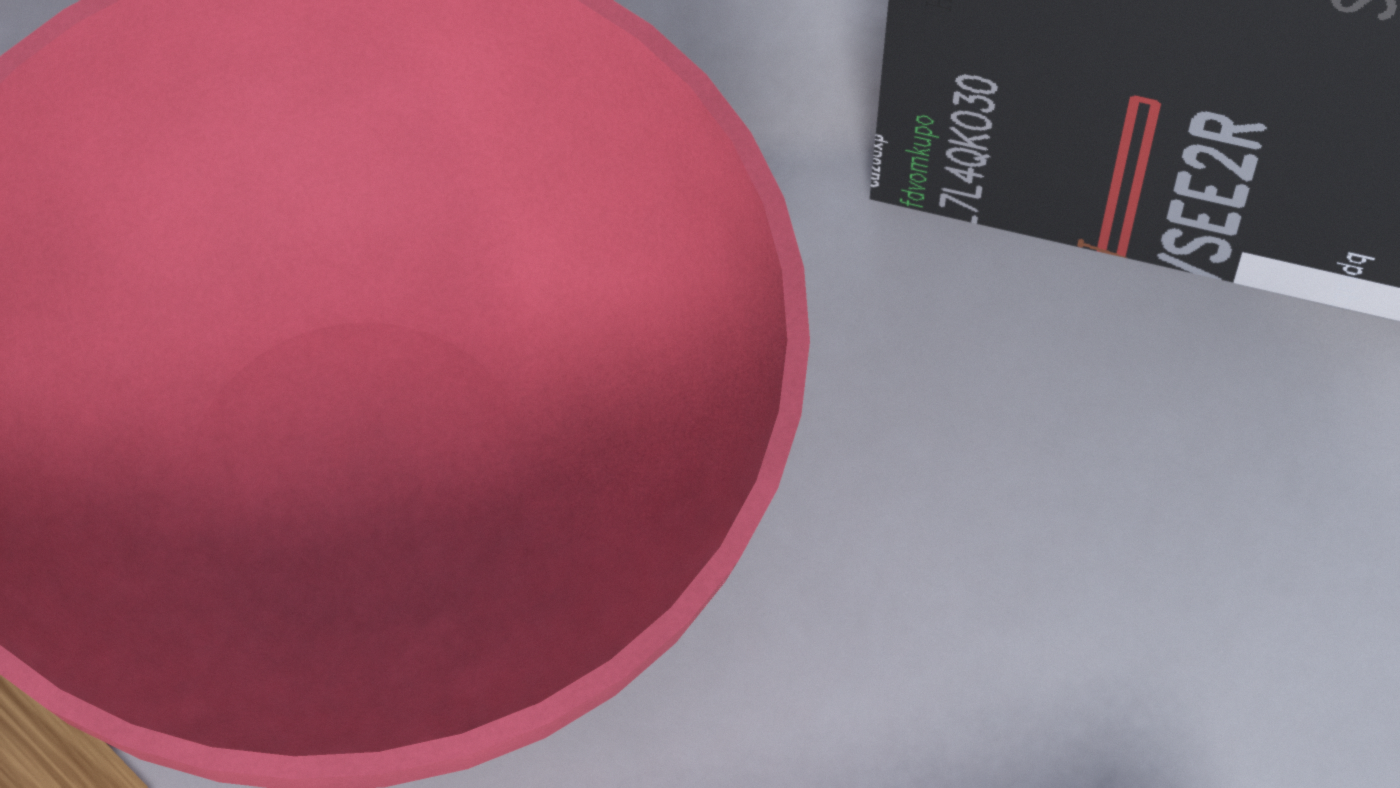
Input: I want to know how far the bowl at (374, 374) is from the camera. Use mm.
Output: 514
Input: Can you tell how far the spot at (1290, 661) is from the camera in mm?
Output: 499
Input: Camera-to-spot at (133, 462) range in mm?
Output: 506
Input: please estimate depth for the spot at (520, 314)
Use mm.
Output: 517
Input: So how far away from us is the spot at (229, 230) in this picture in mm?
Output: 516
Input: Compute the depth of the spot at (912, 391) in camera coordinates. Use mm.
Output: 518
